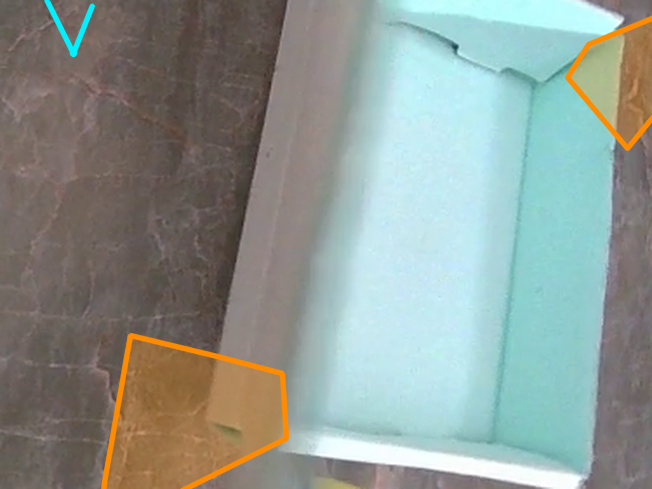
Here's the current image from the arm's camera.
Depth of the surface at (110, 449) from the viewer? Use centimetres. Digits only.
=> 20.2
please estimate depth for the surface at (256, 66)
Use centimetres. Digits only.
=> 23.1
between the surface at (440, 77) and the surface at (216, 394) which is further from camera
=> surface at (440, 77)
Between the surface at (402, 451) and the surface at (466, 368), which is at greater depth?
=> surface at (466, 368)
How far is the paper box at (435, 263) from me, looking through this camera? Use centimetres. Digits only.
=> 23.5
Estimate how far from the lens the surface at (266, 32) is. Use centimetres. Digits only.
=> 23.4
